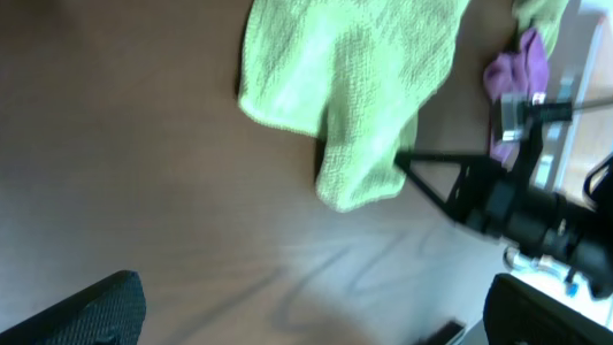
Input: Estimate the distance from the camera to point (499, 326).
Output: 89 millimetres
Input: Which is closer: point (397, 186), point (612, 261)?
Output: point (612, 261)
Input: Judging from the image, how far is point (148, 147) from point (397, 186)?
Output: 232 millimetres
Input: What's the camera's distance to point (51, 336)?
Output: 65 millimetres
Input: Depth estimate for point (16, 255), please.
Output: 158 millimetres
Input: Does point (307, 81) sit beyond the 400 millimetres mark from the camera? True or false?
Output: false
Input: Estimate how far from the lens point (148, 147) is.
Output: 186 millimetres
Input: Quick check: how far is point (612, 261) from point (16, 255)?
Output: 366 millimetres
